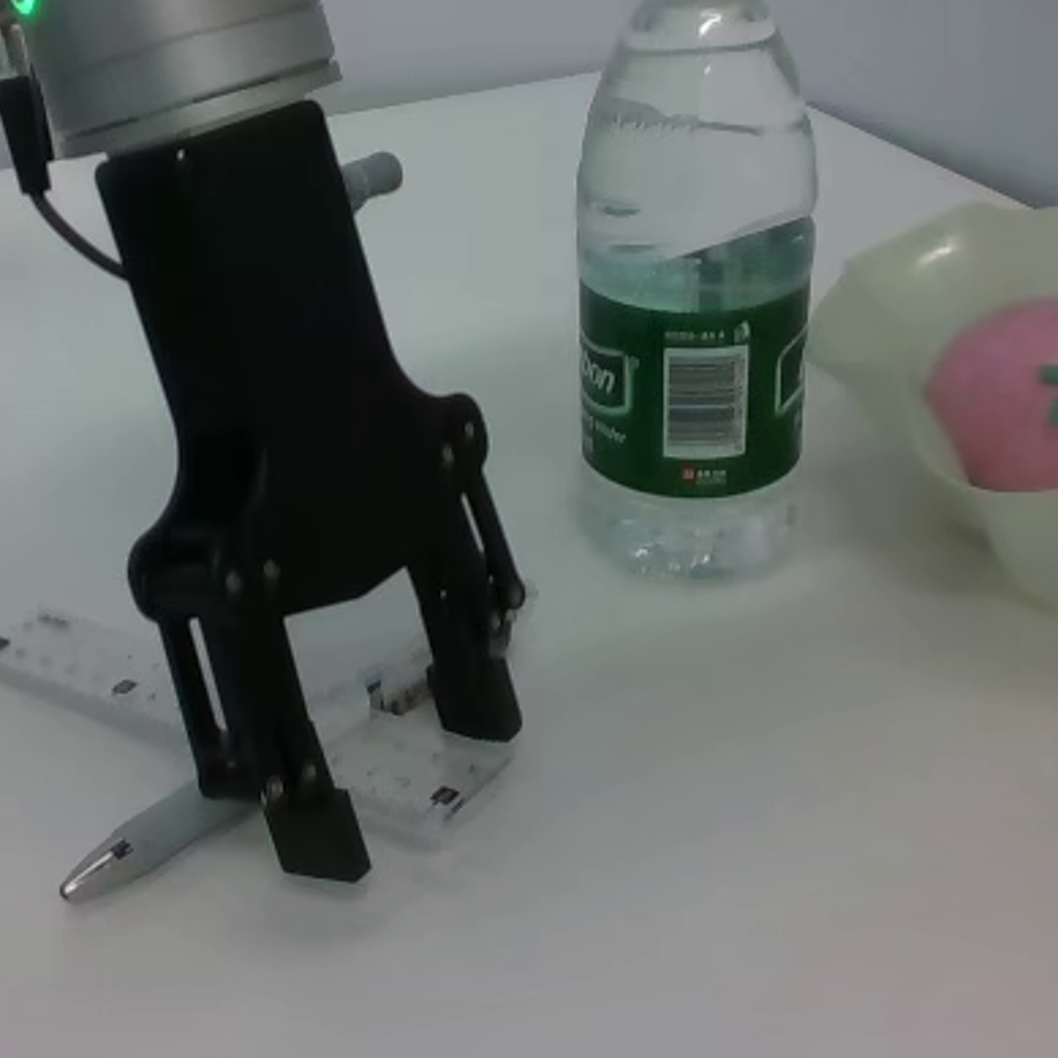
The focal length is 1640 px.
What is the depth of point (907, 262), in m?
0.503
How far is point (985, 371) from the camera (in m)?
0.436
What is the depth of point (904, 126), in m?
0.748
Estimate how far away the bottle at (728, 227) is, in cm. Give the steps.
Actual size ≈ 5.7 cm
Edge pixels: (577, 227), (811, 227)
Size in the image = 811 - 577 = 234 px
Distance from the camera = focal length · actual size / size in the image = 1640 · 5.7 / 234 = 39.9 cm
